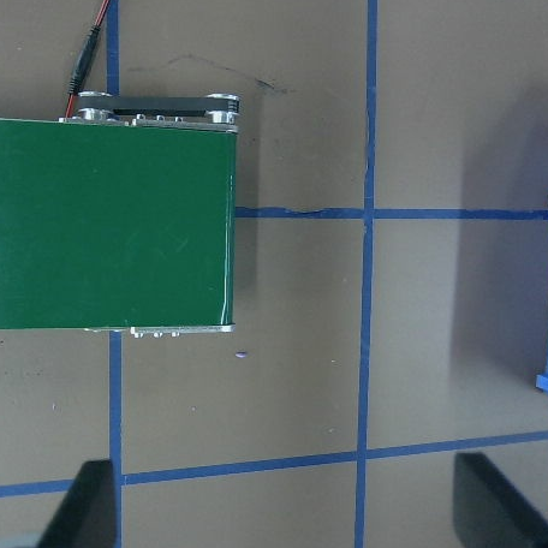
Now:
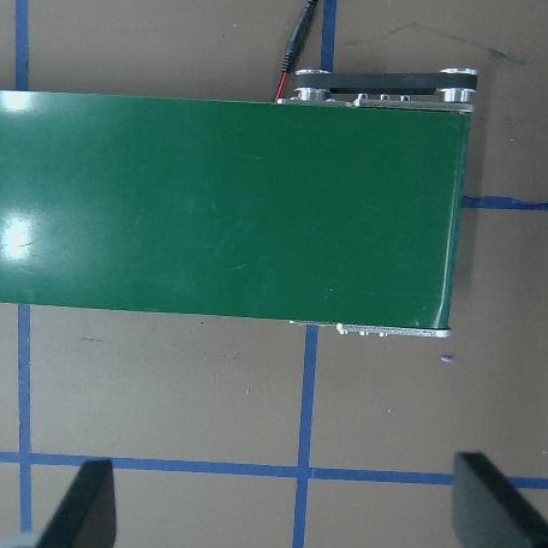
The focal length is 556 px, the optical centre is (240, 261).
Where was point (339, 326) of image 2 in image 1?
[133, 329]
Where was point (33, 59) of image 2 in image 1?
out of view
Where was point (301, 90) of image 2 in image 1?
[85, 111]
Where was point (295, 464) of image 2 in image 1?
hidden
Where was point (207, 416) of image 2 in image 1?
[13, 437]
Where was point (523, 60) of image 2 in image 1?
[284, 90]
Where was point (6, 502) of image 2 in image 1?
out of view
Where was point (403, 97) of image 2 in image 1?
[177, 118]
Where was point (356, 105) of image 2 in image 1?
[134, 124]
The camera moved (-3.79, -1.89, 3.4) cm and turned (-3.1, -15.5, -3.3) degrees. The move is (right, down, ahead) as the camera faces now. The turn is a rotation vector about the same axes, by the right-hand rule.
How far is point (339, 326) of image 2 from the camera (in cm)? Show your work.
In image 1: (133, 329)
Lens distortion: small
With the camera's turn undone = (133, 329) rotated by (3.1, 15.5, 3.3) degrees = (282, 296)
Parallax in x = 282 - 339 = -57 px
Pixels from centre = 282 - 240 = 42 px
Depth = (focal length * move right - pixels from centre * move ahead) / parallax = (556 * (-3.79) - 42 * 3.4) / (-57) = (-2107.24 - 142.8) / (-57) = -2250.04 / (-57) = 39.5 cm
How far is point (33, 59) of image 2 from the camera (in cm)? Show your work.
In image 1: out of view, so can't triangulate
Estimated depth ~ 44.2 cm
